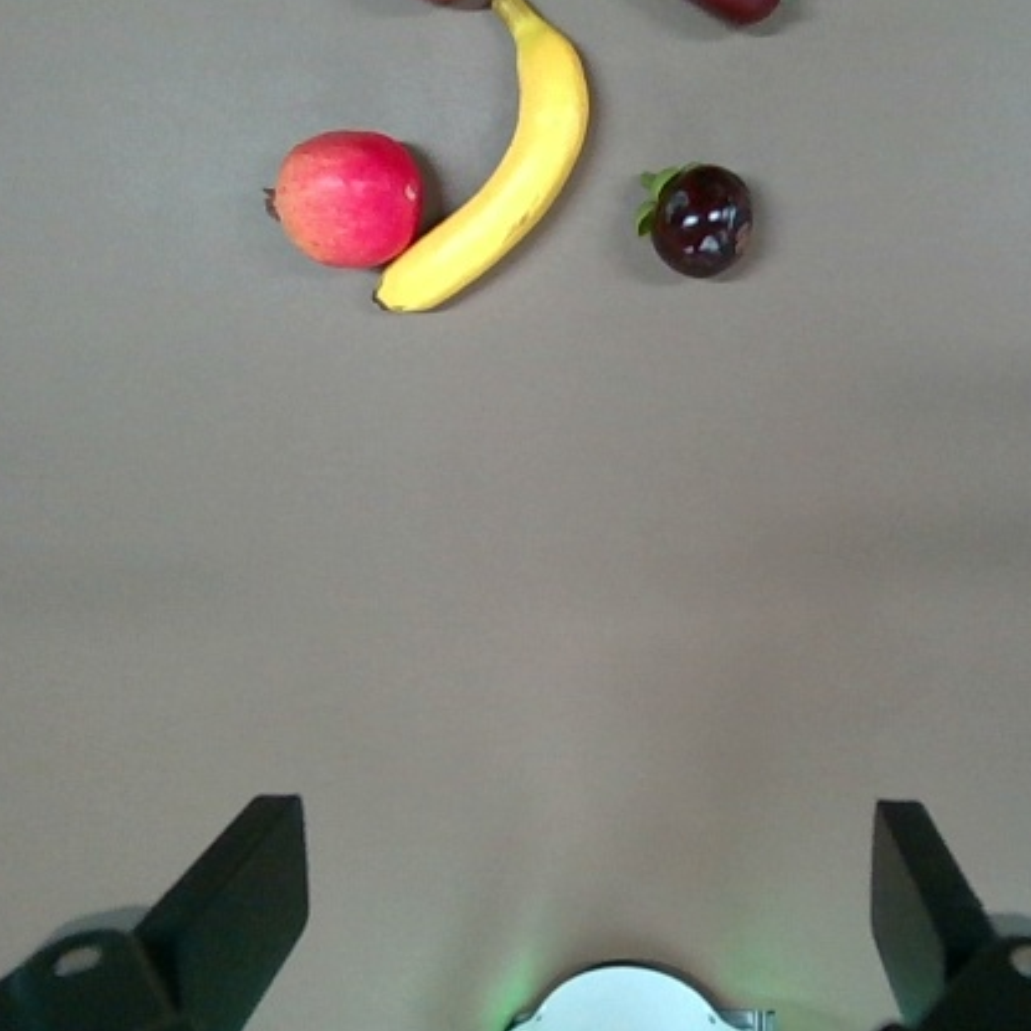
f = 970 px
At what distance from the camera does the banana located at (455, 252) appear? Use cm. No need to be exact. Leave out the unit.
55

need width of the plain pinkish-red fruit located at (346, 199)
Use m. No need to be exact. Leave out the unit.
0.08

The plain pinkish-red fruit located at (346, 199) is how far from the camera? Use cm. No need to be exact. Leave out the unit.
51

